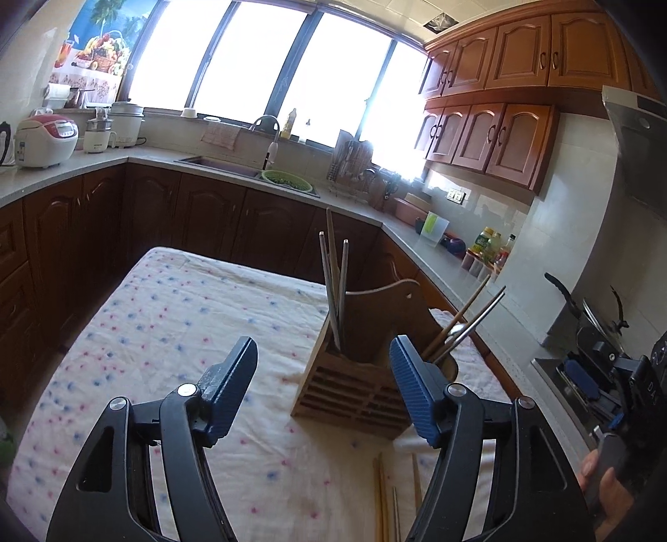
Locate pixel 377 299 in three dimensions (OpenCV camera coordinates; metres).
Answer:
(0.059, 0.027, 0.265)

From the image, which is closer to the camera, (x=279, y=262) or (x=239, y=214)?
(x=239, y=214)

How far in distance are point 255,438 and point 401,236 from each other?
1.091 metres

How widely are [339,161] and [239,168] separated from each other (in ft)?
2.031

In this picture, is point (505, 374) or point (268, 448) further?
point (505, 374)

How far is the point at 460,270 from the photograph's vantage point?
3.336 feet

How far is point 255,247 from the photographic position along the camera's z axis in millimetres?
1293

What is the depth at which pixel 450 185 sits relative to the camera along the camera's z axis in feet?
5.308

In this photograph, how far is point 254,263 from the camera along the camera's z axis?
4.382ft

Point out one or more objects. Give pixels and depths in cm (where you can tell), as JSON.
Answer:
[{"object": "pan", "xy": [584, 307]}, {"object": "wooden utensil holder", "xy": [354, 388], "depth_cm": 23.7}, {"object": "green colander", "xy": [288, 180]}, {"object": "spoon", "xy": [455, 330], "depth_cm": 26.0}, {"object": "rice cooker", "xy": [45, 140]}, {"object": "spotted tablecloth", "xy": [176, 325], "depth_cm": 31.9}]

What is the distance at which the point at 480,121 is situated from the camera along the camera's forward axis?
0.983 metres

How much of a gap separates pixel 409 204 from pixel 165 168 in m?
1.463

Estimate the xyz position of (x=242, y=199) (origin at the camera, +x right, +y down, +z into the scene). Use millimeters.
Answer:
(-376, -356, 1168)

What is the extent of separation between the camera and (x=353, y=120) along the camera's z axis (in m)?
1.681

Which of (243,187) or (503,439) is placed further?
(243,187)

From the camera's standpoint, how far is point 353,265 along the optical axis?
1.397 m

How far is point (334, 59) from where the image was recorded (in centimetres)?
143.2

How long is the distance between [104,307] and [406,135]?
2.085 m
